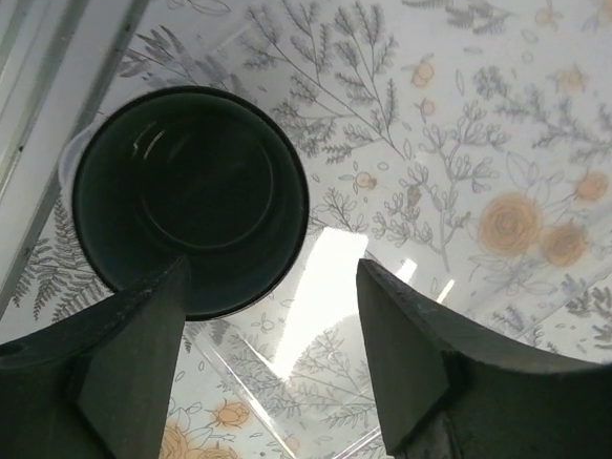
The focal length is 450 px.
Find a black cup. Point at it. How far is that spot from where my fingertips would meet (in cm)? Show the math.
Where the fingertips would meet: pixel (271, 268), depth ≈ 14.9 cm
Black cup: pixel (191, 185), depth ≈ 25.0 cm
Ahead = object depth − fingertip depth = 25.0 − 14.9 = 10.1 cm
Right of the fingertips ≈ -4.6 cm
Down from the fingertips ≈ -3.3 cm
Distance = √(ahead² + right² + down²) = √(10.1² + (-4.6)² + (-3.3)²) = 11.6 cm
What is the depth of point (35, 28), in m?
0.25
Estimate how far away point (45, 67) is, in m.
0.25
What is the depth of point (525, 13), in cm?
25.2
